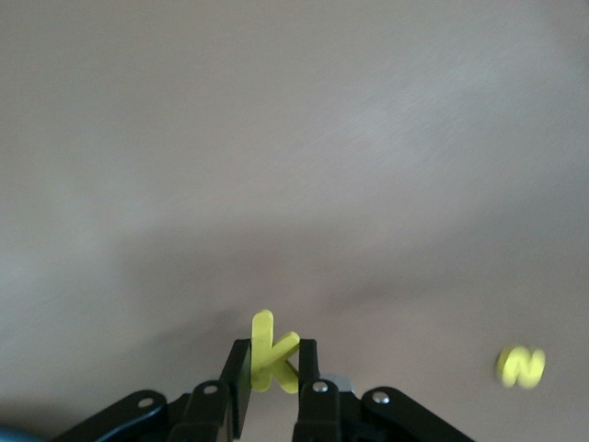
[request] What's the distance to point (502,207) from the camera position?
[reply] It's 21.9 cm away.
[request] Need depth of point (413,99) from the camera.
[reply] About 21.3 cm from the camera.
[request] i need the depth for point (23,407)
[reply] I'd estimate 22.7 cm.
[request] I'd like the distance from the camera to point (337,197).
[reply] Maybe 21.7 cm.
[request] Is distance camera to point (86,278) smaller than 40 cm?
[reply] Yes
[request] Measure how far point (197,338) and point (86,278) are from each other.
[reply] Looks like 7.8 cm.
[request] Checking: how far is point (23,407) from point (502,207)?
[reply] They're about 32.8 cm apart.
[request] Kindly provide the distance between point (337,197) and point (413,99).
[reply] Estimated: 7.4 cm.
